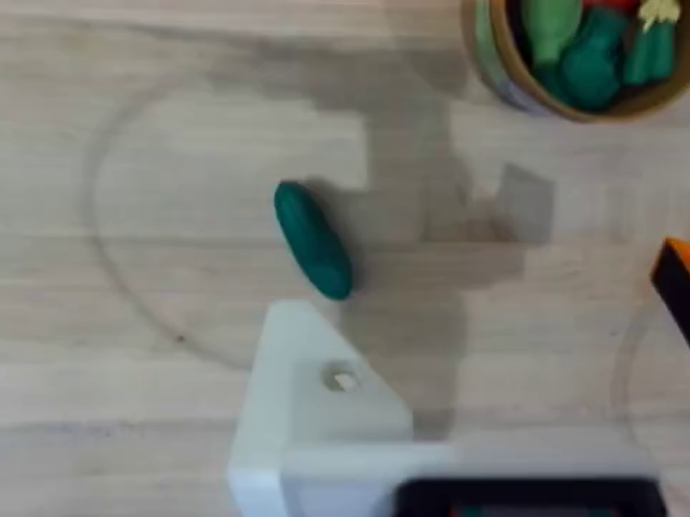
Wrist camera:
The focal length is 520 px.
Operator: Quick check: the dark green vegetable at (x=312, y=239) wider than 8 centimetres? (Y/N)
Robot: N
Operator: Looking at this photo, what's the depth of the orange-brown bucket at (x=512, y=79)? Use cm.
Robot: 32.6
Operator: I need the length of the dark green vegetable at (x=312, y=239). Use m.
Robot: 0.089
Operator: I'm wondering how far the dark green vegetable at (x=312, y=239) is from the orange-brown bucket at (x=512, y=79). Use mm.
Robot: 166
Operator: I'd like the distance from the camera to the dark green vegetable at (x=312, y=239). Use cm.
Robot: 35.9
